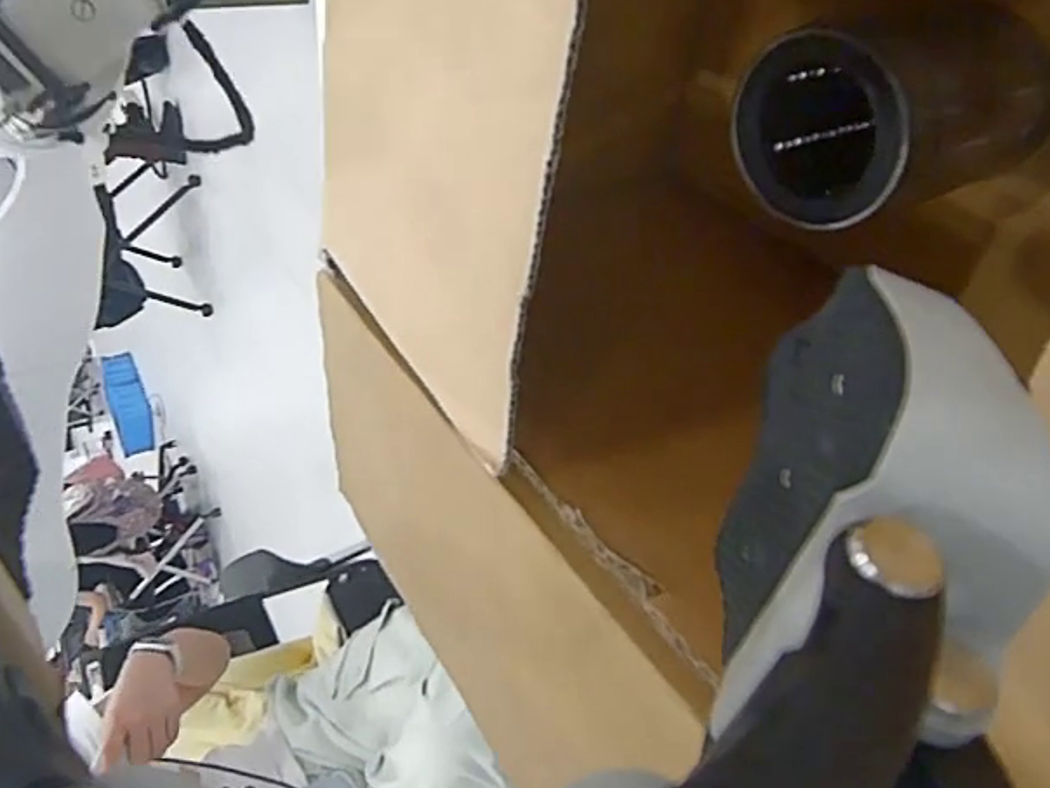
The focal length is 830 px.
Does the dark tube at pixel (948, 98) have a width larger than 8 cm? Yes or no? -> no
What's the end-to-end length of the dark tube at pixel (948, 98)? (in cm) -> 8.4
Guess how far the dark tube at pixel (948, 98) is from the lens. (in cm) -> 18.6
